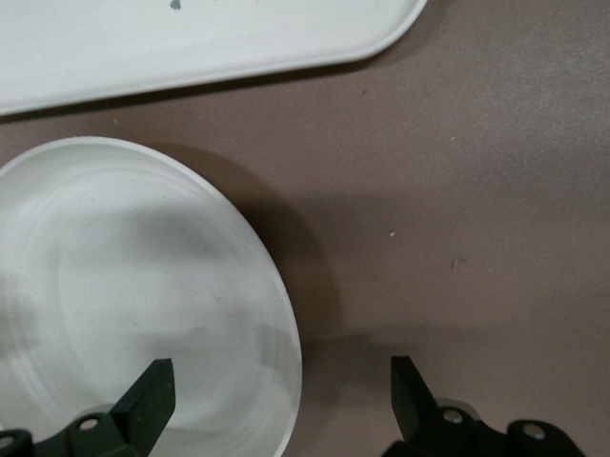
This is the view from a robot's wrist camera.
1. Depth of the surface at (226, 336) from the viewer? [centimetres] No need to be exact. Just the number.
19
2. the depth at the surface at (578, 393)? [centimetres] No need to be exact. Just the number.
16
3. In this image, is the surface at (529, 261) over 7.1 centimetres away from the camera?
Yes.
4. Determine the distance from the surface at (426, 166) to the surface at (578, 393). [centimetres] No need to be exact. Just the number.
12
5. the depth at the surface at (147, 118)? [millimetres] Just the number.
182
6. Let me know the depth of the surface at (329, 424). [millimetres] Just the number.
188
